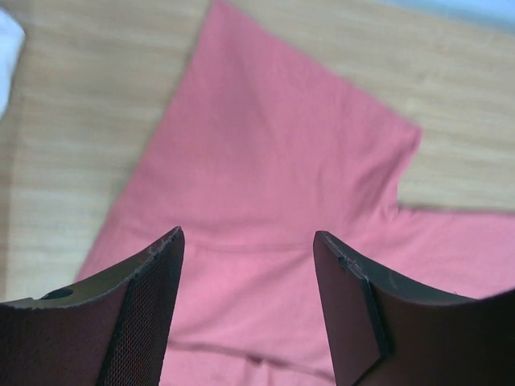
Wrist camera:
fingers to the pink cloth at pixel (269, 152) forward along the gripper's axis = 10.0 centimetres
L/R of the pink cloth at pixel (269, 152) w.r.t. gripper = Right
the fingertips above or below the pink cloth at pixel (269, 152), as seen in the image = Below
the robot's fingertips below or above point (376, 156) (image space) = Below
